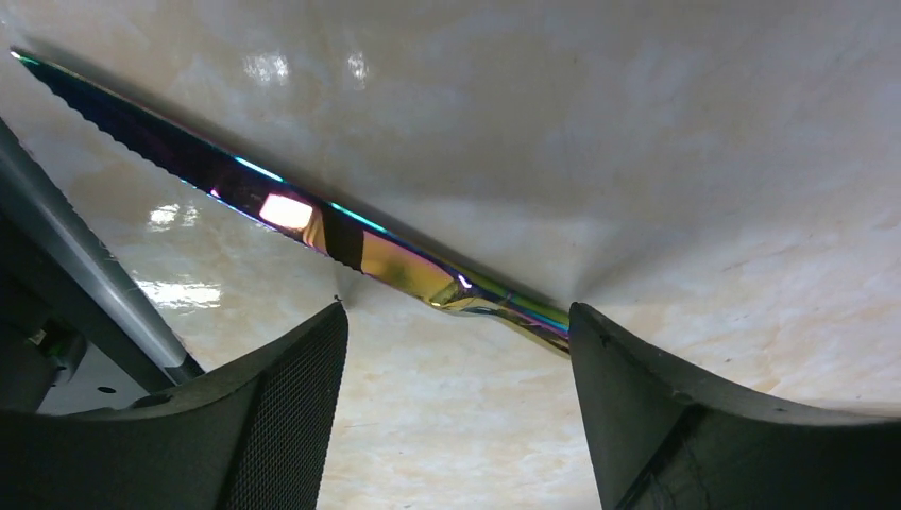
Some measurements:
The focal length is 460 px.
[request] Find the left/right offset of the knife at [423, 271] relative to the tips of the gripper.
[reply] Left: 0.010 m
